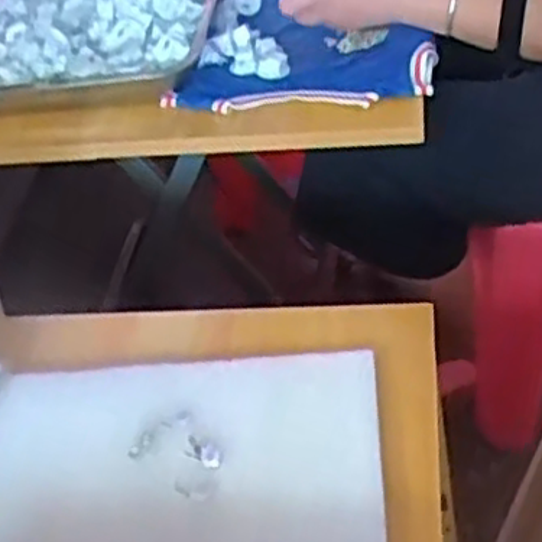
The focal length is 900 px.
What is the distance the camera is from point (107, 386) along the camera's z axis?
24.07 inches

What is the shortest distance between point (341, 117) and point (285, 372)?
345mm

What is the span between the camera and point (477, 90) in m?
1.008

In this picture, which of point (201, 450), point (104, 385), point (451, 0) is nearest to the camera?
point (201, 450)

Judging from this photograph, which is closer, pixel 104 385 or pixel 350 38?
pixel 104 385

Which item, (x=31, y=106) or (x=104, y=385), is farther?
(x=31, y=106)

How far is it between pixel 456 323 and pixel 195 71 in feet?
1.596

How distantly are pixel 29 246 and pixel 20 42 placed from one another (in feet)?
2.205

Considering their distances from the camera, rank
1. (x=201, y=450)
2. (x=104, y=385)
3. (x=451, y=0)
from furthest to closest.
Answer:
1. (x=451, y=0)
2. (x=104, y=385)
3. (x=201, y=450)

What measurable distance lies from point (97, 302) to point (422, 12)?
0.940 meters

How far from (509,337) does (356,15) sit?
47.7 centimetres

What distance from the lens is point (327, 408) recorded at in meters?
0.568

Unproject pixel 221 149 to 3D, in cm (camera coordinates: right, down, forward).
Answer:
(-4.6, -11.2, 86.7)

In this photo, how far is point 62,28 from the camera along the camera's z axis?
3.161 feet

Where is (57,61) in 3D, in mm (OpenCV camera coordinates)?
(-207, -201, 913)

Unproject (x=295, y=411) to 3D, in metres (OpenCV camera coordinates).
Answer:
(0.016, 0.090, 0.566)

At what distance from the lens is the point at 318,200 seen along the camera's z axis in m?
1.025

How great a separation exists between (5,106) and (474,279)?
1.937 ft

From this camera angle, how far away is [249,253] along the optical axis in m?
1.544

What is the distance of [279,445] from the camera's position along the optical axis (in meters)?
0.546

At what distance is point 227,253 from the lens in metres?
1.550

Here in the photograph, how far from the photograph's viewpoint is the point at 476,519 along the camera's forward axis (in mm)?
1155
